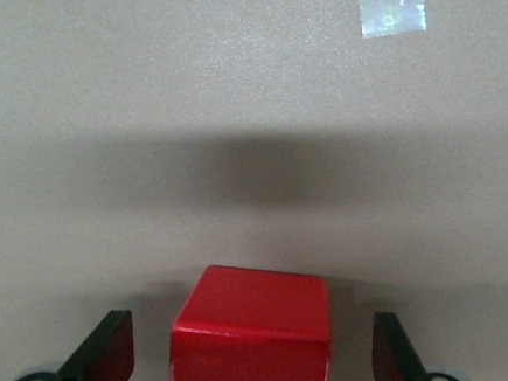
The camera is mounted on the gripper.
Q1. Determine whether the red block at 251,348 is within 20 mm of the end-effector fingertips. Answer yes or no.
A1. no

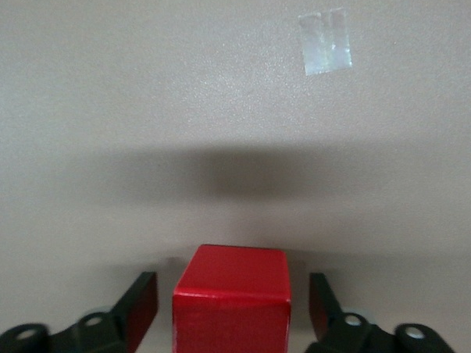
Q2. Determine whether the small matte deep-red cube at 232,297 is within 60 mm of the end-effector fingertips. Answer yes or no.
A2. yes

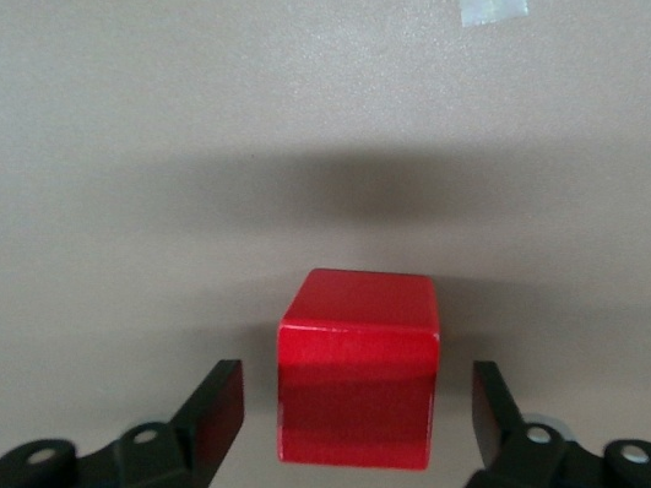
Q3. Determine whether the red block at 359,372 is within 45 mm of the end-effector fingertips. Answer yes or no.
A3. yes

